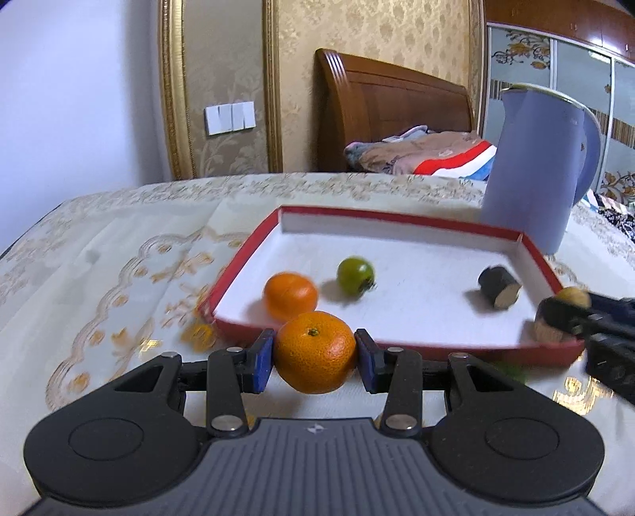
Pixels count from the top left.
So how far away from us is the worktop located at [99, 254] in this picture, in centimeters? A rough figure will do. roughly 33 cm
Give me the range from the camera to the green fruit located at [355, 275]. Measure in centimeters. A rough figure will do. roughly 26 cm
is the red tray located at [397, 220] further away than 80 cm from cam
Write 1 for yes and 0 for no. 0
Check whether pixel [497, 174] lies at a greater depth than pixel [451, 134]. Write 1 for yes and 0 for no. 0
